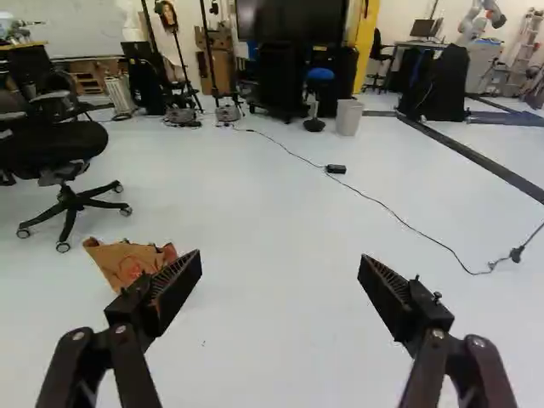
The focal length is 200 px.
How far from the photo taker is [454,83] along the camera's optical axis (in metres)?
2.96

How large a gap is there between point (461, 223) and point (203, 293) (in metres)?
1.77

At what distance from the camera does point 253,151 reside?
2.28m

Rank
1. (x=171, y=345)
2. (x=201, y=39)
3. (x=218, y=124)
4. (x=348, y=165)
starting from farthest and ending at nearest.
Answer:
(x=201, y=39) > (x=218, y=124) > (x=348, y=165) > (x=171, y=345)

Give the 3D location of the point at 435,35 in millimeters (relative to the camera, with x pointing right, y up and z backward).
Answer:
(3142, 3607, -3920)

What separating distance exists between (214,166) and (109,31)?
3.93 metres

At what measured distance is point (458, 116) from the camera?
315.2 centimetres

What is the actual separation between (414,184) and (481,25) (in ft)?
9.52

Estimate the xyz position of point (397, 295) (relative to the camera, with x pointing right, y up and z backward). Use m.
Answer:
(0.074, -0.051, -0.127)

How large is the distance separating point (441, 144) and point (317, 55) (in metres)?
1.92

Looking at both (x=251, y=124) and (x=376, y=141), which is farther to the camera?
(x=251, y=124)

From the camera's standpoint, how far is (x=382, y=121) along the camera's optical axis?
3174 mm

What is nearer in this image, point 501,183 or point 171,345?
point 171,345

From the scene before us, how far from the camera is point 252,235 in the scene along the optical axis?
4.364 ft

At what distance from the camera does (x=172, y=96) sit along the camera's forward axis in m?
3.10

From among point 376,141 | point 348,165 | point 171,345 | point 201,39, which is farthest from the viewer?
point 201,39

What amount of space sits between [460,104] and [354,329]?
397.7 cm

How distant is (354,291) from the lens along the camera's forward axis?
1.05 metres

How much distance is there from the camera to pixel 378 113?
351.8 cm

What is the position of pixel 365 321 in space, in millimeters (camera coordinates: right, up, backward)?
(394, -498, -935)

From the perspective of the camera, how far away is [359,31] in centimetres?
345.1

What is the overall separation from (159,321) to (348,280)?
1.11m

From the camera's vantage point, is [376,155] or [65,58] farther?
[65,58]
